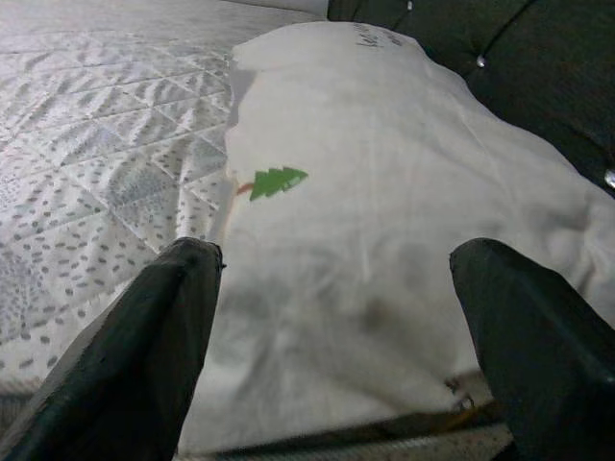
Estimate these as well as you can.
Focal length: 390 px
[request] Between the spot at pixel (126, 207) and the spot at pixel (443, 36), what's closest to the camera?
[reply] the spot at pixel (126, 207)
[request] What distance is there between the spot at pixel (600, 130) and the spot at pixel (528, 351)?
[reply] approx. 351 mm
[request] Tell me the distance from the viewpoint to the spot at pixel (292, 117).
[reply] approx. 360 mm
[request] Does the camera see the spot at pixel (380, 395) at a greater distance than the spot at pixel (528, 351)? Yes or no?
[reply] yes
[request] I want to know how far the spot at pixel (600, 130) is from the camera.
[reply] approx. 336 mm
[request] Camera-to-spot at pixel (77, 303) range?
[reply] approx. 329 mm
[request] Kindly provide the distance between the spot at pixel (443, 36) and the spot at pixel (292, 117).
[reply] approx. 362 mm
